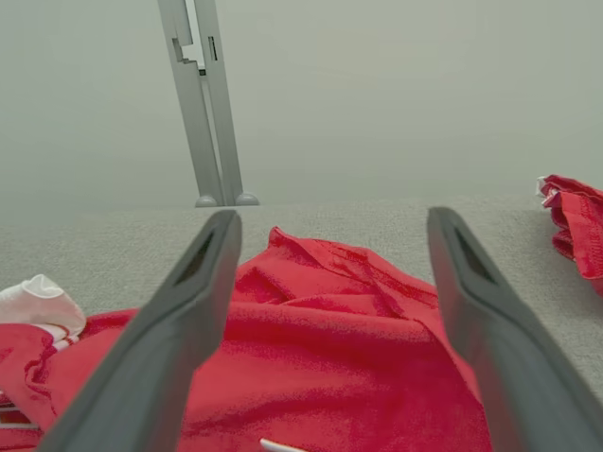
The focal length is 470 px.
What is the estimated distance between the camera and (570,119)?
2.299 ft

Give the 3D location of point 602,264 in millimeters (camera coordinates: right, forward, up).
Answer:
(187, 286, -24)

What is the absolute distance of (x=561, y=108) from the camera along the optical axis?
27.27 inches

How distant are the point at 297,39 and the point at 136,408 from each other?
2.205 ft

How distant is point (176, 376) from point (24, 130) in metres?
0.840

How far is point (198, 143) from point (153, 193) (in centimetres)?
12.7

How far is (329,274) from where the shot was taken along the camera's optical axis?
13.02 inches

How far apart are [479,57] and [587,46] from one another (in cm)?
15.6

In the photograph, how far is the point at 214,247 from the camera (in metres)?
0.098

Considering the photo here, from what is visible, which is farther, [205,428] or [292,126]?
[292,126]

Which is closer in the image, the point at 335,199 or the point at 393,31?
the point at 393,31

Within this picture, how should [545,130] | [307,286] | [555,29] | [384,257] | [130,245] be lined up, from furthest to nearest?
[545,130] > [555,29] > [130,245] > [384,257] > [307,286]

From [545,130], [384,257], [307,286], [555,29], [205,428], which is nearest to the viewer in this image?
[205,428]

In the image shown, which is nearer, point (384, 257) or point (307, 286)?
point (307, 286)

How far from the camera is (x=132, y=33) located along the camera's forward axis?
26.74 inches

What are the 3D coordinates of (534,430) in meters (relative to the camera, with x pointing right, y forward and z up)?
(0.031, 0.063, -0.027)

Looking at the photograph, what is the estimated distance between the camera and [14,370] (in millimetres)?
235

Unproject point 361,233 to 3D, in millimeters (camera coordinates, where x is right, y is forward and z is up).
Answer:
(53, 414, -6)

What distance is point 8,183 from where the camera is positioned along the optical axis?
0.820m

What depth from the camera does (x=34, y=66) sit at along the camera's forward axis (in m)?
0.714

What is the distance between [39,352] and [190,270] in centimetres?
20.5

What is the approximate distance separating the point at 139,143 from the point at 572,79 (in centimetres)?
68.6

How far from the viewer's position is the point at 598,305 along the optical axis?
30.9 cm
